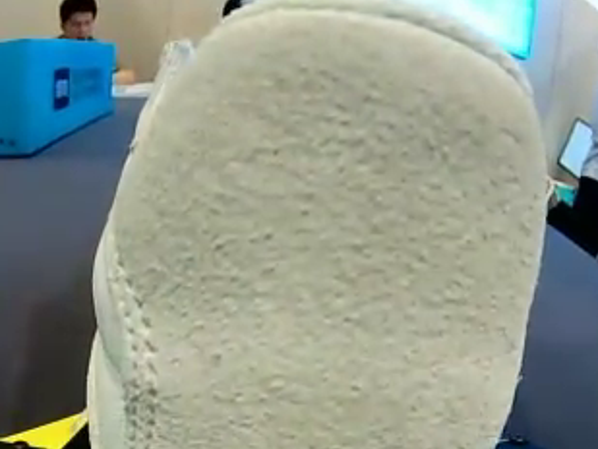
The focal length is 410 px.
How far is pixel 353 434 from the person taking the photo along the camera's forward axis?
1.76 inches

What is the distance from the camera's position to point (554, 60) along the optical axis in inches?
82.61

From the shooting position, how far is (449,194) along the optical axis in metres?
0.044

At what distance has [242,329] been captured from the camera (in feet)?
0.145

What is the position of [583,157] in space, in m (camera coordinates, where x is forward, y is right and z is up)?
(2.191, 1.874, 0.480)

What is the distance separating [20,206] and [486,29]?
6.669ft

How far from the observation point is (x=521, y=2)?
5.196 feet

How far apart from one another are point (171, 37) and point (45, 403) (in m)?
2.505

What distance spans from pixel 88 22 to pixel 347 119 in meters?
2.129

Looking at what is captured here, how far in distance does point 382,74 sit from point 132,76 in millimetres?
2281

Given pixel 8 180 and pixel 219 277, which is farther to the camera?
pixel 8 180

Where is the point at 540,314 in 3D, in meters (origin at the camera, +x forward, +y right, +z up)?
(0.242, 0.168, -0.057)

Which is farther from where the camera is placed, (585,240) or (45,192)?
(585,240)

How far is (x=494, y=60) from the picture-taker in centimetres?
4.4

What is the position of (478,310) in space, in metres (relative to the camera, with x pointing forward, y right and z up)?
(0.046, 0.022, -0.010)

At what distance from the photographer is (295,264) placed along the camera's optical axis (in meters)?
0.044

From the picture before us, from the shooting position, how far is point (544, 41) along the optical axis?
2046 mm

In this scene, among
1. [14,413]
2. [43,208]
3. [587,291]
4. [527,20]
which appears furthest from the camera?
[527,20]

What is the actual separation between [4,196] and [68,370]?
232mm

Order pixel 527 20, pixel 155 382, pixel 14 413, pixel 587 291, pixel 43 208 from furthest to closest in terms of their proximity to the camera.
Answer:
pixel 527 20, pixel 587 291, pixel 43 208, pixel 14 413, pixel 155 382

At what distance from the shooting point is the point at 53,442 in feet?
0.224

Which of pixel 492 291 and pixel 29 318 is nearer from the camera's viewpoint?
pixel 492 291

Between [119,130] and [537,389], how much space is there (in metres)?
0.590
